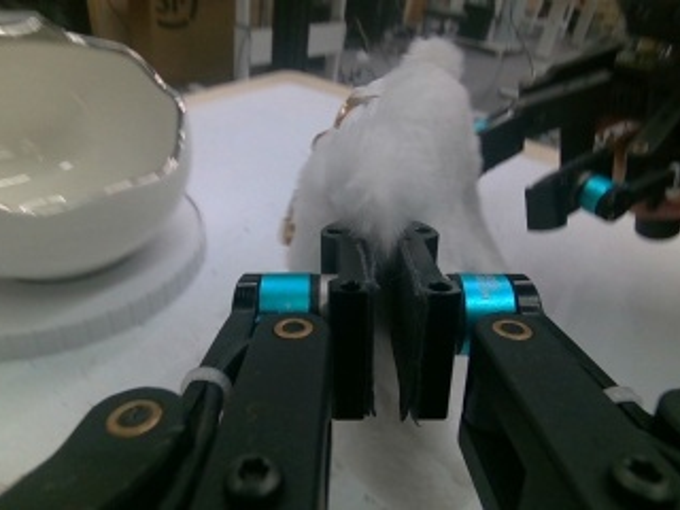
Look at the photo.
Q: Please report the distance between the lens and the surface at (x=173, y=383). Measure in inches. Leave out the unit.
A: 8.0
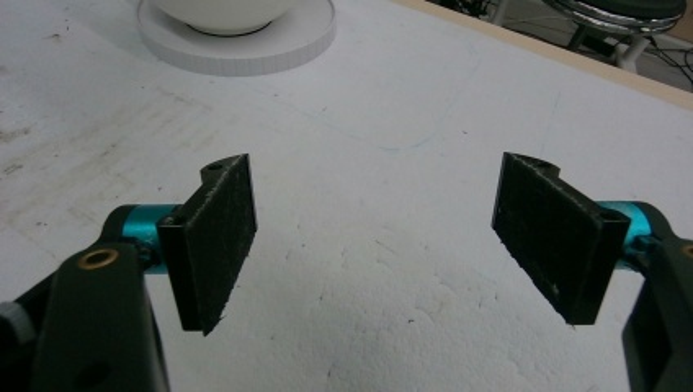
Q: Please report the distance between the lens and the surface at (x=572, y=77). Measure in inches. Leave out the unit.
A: 12.2
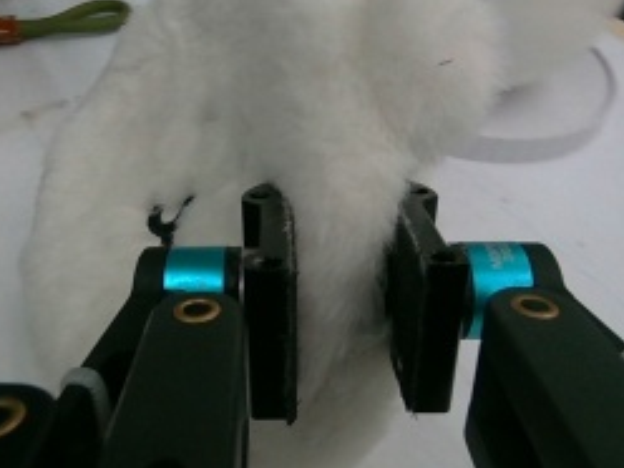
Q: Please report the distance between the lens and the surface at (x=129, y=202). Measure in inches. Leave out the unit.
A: 6.5
